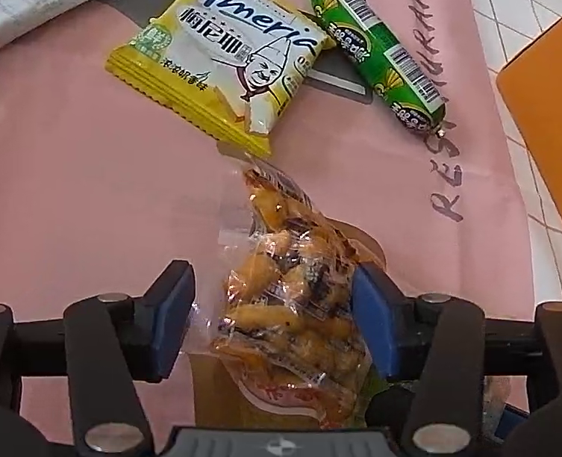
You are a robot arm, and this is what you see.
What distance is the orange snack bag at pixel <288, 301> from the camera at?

Roughly 5.6 in.

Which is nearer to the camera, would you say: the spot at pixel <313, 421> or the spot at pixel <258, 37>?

The spot at pixel <313, 421>.

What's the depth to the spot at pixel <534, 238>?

Roughly 10.1 in.

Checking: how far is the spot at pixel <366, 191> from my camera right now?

Roughly 9.0 in.

